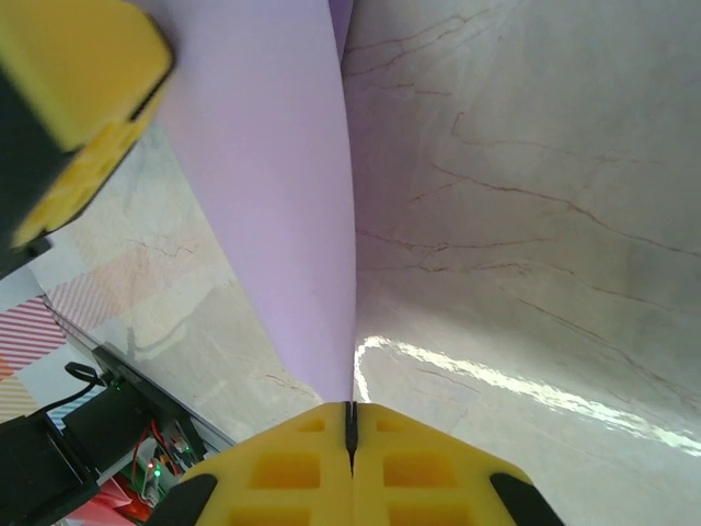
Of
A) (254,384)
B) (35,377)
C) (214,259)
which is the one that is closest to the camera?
(214,259)

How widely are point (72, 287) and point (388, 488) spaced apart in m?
0.450

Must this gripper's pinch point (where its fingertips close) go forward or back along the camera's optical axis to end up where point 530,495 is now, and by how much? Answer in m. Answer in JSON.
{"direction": "back", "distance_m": 0.035}

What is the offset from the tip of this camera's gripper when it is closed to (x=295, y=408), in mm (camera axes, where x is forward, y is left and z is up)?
(105, 25, -31)

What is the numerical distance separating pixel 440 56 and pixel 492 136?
0.056 feet

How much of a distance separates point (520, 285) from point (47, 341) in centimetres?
71.3

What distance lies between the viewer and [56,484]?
33.6cm

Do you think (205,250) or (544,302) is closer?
(544,302)

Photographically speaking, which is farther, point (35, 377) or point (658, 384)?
point (35, 377)

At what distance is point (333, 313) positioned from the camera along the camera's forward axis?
133 millimetres

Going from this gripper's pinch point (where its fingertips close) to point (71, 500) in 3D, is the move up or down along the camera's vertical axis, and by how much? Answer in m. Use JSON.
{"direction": "down", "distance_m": 0.151}

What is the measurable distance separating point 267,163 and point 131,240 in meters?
0.152

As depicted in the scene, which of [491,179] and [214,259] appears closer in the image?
[491,179]

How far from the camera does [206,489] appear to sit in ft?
0.197

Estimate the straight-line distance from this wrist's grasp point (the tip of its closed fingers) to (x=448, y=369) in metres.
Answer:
0.036

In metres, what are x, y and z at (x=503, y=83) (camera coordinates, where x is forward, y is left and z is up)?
(0.072, -0.027, 0.030)

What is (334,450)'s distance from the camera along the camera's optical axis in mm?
70

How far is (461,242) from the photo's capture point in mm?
93

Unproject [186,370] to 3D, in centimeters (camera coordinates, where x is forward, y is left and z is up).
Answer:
(28.8, 10.7, -7.2)

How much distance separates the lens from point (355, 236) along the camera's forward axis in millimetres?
113

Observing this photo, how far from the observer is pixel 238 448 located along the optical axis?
0.233 feet

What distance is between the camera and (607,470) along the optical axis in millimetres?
97

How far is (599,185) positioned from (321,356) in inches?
4.11

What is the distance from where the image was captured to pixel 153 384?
38.3 centimetres

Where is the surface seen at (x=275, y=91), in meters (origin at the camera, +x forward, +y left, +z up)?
(0.103, 0.017, 0.041)

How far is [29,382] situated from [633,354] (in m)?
0.744

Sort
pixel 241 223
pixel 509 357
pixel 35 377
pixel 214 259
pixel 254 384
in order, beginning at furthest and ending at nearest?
pixel 35 377 > pixel 254 384 > pixel 214 259 > pixel 241 223 > pixel 509 357
